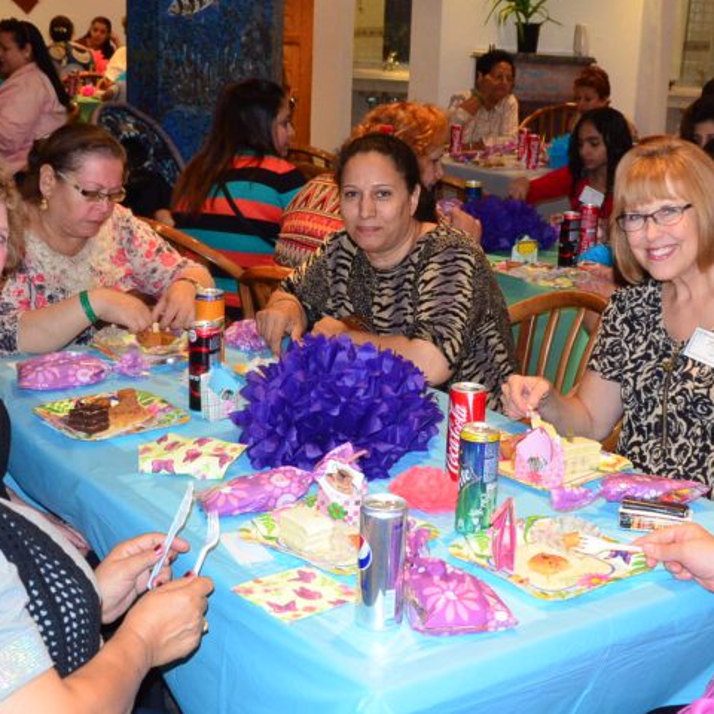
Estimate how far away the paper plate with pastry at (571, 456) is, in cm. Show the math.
Edge pixels: (500, 469), (630, 465)
Physical size ≈ 25.2 cm
Size in the image = √((630 - 500)² + (469 - 465)²) = 130 px
Focal length ≈ 1270 px
Distance = focal length · physical size / size in the image = 1270 · 25.2 / 130 = 246.2 cm
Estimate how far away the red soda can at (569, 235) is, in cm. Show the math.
Edge pixels: (570, 211), (568, 267)
Physical size ≈ 21.0 cm
Size in the image = √((570 - 568)² + (267 - 211)²) = 56 px
Distance = focal length · physical size / size in the image = 1270 · 21.0 / 56 = 476.2 cm
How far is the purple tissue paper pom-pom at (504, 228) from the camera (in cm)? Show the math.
Edge pixels: (464, 205), (555, 241)
Physical size ≈ 39.2 cm
Size in the image = √((555 - 464)² + (241 - 205)²) = 98 px
Distance = focal length · physical size / size in the image = 1270 · 39.2 / 98 = 508.0 cm
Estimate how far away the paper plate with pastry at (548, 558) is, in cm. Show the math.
Edge pixels: (448, 547), (649, 570)
Physical size ≈ 33.3 cm
Size in the image = √((649 - 448)² + (570 - 547)²) = 202 px
Distance = focal length · physical size / size in the image = 1270 · 33.3 / 202 = 209.4 cm
